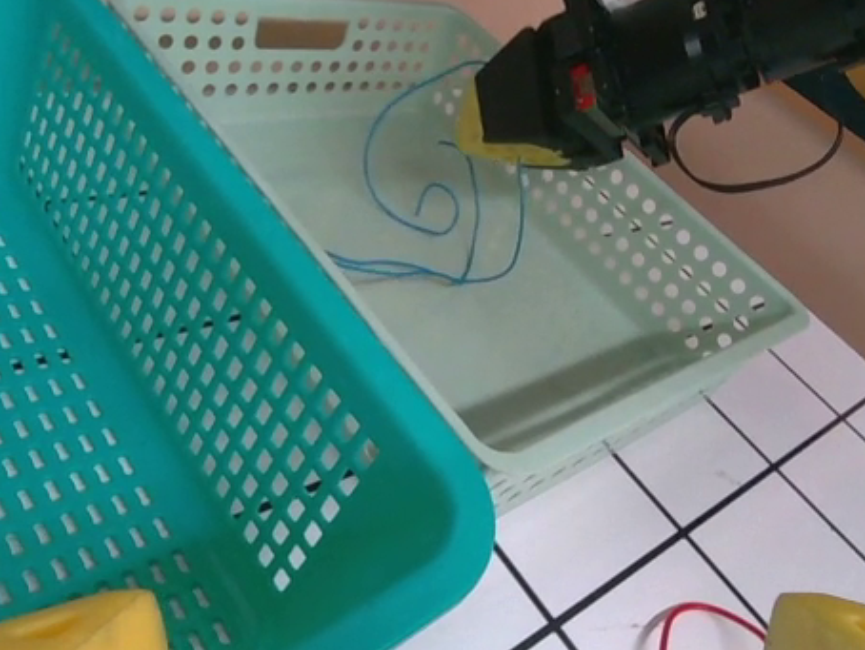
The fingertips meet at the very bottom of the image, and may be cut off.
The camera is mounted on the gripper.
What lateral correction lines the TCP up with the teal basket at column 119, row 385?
14.1 cm left

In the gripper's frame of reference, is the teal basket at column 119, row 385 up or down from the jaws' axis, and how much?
7.8 cm down

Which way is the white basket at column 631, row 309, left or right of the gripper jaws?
right

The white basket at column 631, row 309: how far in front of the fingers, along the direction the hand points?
around 37.9 cm

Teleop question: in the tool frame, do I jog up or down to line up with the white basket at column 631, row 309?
down

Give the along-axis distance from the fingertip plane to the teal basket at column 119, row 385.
around 20.2 cm

